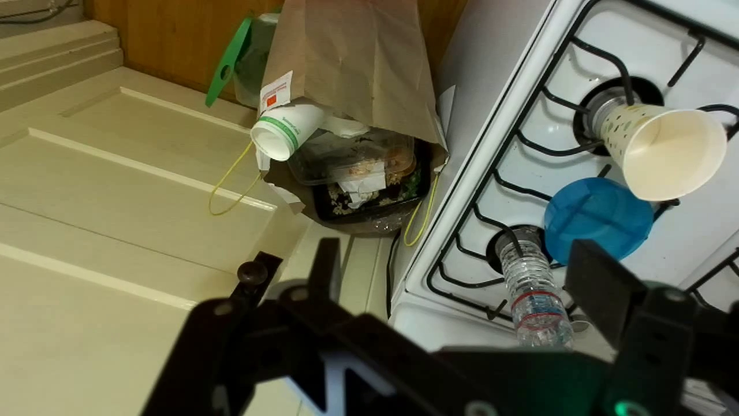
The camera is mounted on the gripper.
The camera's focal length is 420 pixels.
Which of point x=53, y=301 or point x=84, y=218 is the shorter distance from the camera? Reply in plain English.
In the depth comparison of point x=53, y=301 and point x=84, y=218, the closer one is point x=53, y=301.

depth from camera for point x=426, y=88
Reply in plain English.
The camera depth at point x=426, y=88 is 70.8 centimeters.

Which object lies further away from the lens, point x=436, y=278 or point x=709, y=131? Reply in plain English.
Of the two, point x=436, y=278 and point x=709, y=131, the farther is point x=436, y=278.

Estimate the distance from the camera to point x=323, y=307. Reply in plain English.
Point x=323, y=307 appears at a camera distance of 11.0 centimeters.

How far away from the viewer does point x=415, y=376 sit? Reply in plain English.
The photo places point x=415, y=376 at a depth of 7.8 centimeters.

